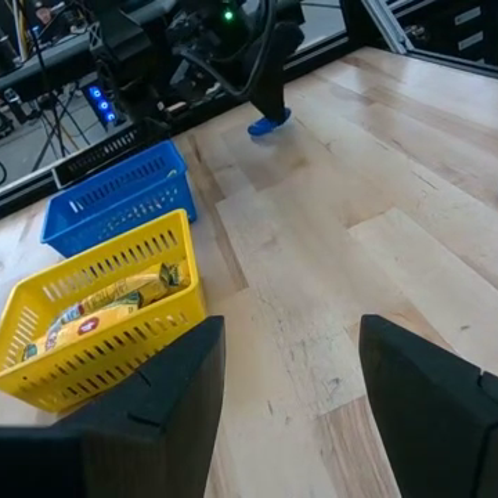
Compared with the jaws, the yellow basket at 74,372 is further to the left in the image.
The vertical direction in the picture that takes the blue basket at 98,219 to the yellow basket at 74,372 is down.
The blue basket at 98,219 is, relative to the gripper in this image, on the left.
